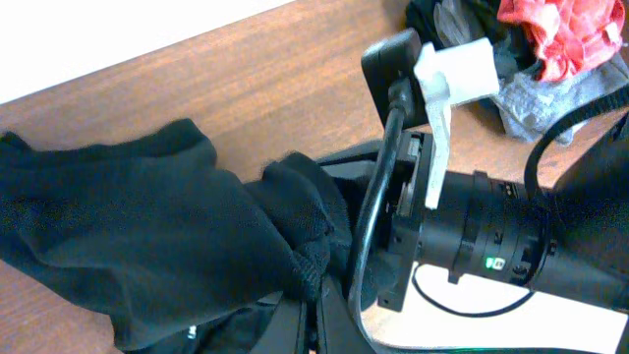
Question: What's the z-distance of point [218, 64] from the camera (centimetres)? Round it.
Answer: 44

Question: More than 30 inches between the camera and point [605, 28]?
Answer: nope

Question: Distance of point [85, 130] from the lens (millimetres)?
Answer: 390

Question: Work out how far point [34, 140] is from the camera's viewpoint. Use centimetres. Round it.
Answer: 38

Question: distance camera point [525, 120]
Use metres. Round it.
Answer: 0.45

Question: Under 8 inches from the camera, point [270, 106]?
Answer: nope

